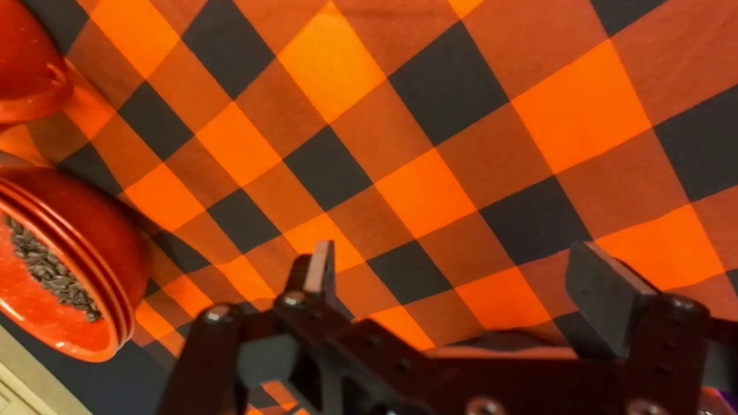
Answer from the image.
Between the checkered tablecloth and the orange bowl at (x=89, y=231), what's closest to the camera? Looks like the checkered tablecloth.
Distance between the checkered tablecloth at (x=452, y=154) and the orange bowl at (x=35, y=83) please Somewhere around 9.2 inches.
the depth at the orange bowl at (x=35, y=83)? That's 9.4 inches.
